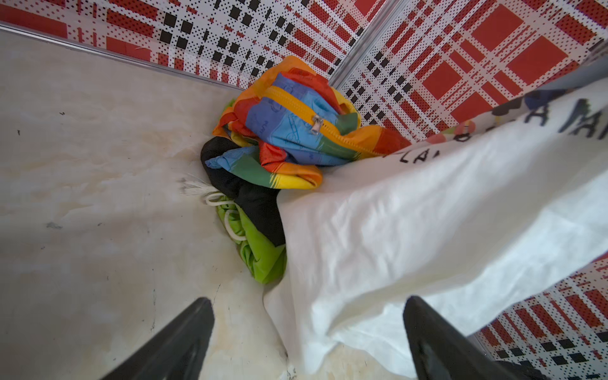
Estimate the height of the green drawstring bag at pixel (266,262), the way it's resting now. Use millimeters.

about 38 mm

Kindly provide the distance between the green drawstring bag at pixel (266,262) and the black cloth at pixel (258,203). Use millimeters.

about 77 mm

